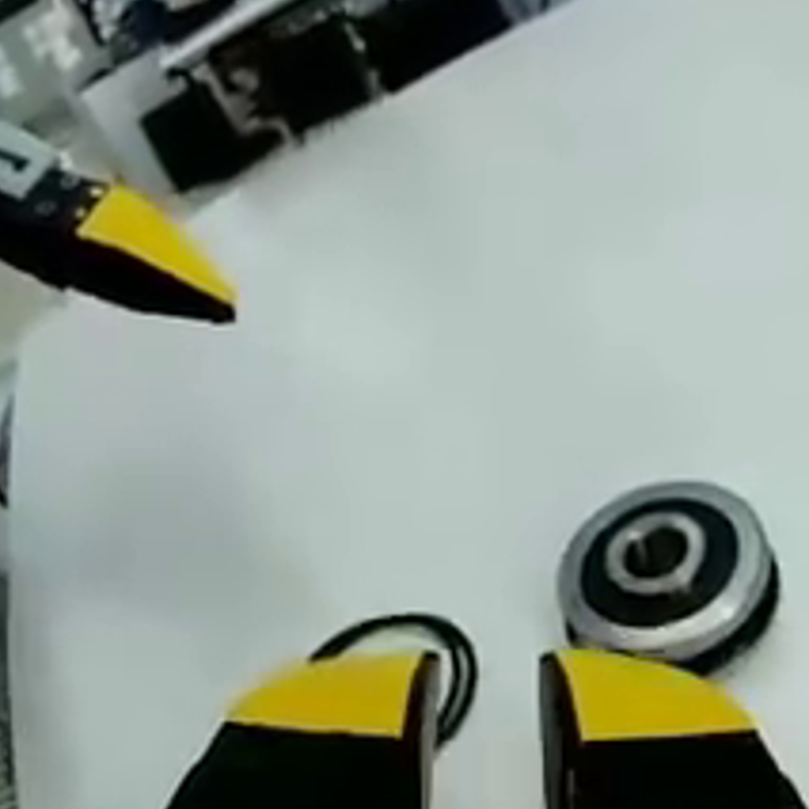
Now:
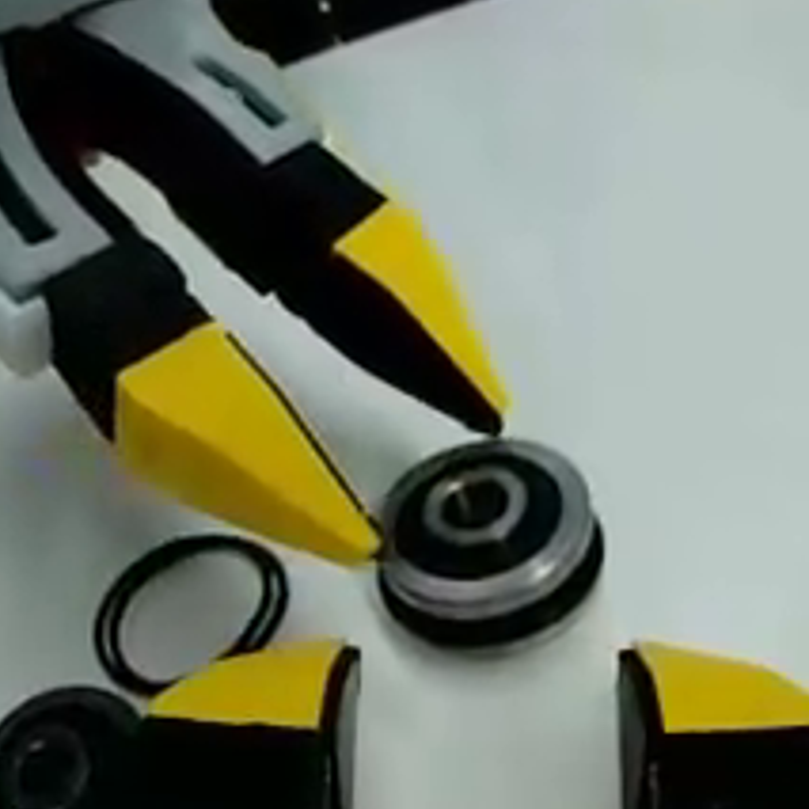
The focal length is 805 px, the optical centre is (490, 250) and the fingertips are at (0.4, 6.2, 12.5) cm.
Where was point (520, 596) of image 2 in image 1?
[708, 637]
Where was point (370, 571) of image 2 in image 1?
[558, 626]
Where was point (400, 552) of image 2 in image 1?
[588, 605]
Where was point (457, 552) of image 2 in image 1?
[643, 601]
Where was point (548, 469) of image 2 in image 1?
[720, 508]
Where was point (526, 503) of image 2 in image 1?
[704, 546]
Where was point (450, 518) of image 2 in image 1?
[631, 568]
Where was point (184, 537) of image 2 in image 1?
[364, 617]
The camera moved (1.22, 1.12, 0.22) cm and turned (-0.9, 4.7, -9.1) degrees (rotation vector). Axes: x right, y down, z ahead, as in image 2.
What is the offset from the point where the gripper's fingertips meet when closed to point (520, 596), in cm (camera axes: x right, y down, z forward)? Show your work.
Same point in image 1: (708, 637)
Lens distortion: too large to triangulate
Depth ≈ 12.5 cm
Right of the camera ≈ 0.5 cm
Down from the camera ≈ 5.7 cm
From the fingertips = (right, down, depth) − fingertips = (0.5, 5.7, 12.5) − (0.4, 6.2, 12.5) = (0.1, -0.5, 0.0) cm
Between the fingers? yes
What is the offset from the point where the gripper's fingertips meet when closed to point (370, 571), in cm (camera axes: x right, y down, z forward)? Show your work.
Same point in image 1: (558, 626)
Lens distortion: too large to triangulate
Depth ≈ 15.6 cm
Right of the camera ≈ -2.5 cm
Down from the camera ≈ 6.6 cm
From the fingertips = (right, down, depth) − fingertips = (-2.5, 6.6, 15.6) − (0.4, 6.2, 12.5) = (-2.9, 0.4, 3.1) cm
Between the fingers? no
